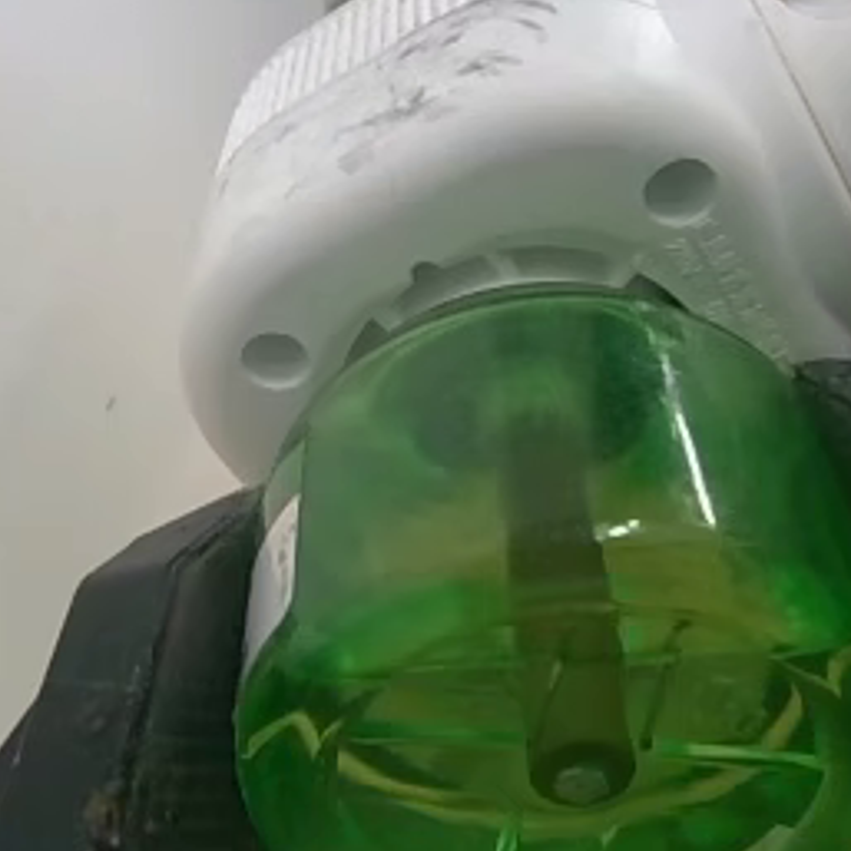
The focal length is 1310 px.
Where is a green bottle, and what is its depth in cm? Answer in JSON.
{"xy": [581, 687], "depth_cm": 7.8}
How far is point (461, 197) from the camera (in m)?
0.095
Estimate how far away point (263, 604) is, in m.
0.083
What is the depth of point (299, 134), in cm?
10.3
